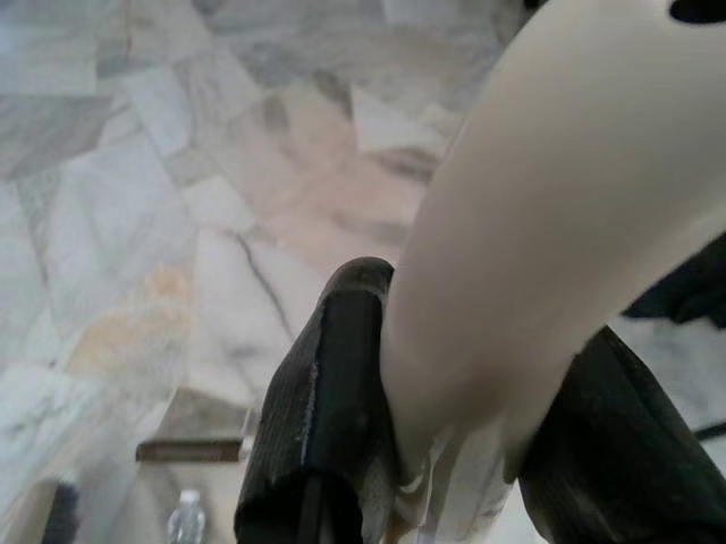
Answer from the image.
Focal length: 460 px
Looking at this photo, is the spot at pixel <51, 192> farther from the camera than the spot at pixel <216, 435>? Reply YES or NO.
YES
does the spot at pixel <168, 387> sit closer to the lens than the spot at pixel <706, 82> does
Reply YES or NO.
NO
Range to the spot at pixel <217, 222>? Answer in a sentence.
The camera is separated from the spot at pixel <217, 222> by 0.963m.
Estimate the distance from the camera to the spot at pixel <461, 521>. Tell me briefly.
The spot at pixel <461, 521> sits 0.076m from the camera.
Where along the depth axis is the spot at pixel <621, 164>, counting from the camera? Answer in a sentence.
From where the picture was taken, the spot at pixel <621, 164> is about 0.067m away.
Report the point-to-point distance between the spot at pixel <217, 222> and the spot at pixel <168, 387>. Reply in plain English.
Straight-line distance, the spot at pixel <217, 222> to the spot at pixel <168, 387>: 0.346m.
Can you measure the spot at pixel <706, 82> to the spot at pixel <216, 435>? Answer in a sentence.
The segment joining the spot at pixel <706, 82> and the spot at pixel <216, 435> has a length of 0.803m.
